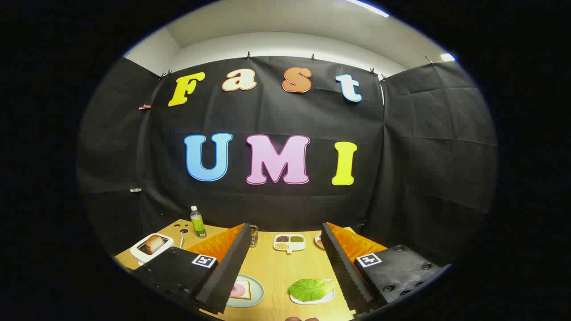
How far back from the lens is the wooden table near <279, 272>? [inches] Round it. Leave out the unit.
17
Figure out whether the surface at <357, 152> or the green bottle near <197, 222> is nearer the camera.
green bottle near <197, 222>
Which of the surface at <183, 244> and the surface at <358, 96> is at the greater distance from the camera?
surface at <358, 96>
What is the depth value of the surface at <398, 239>? [inches] Round it. Leave out the unit.
26
How far is the surface at <259, 126> from where the picture was taken? [inches] Round it. Leave out the unit.
32
How far into the scene is the surface at <345, 141>, counting from the camera? [inches] Round it. Leave out the unit.
34
